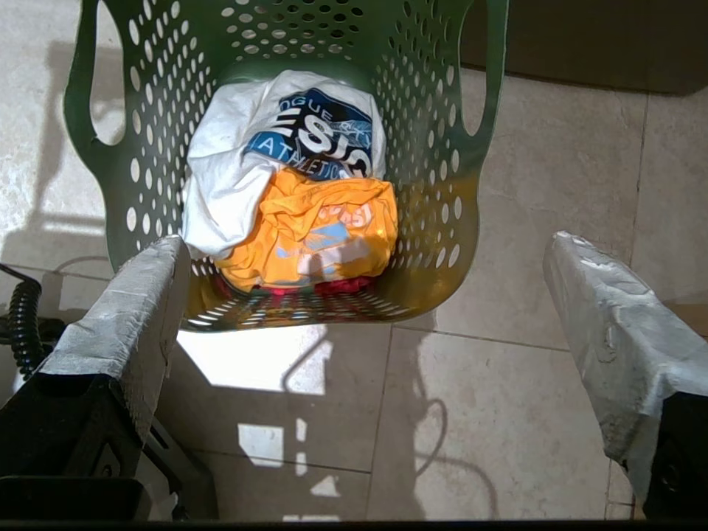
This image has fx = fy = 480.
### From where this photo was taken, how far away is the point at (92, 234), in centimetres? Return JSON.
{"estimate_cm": 61.9}

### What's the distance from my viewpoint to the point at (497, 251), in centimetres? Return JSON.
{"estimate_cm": 68.1}

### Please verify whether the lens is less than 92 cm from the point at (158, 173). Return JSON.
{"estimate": true}

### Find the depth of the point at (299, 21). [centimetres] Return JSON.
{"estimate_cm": 57.2}

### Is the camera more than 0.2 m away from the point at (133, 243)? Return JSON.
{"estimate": true}

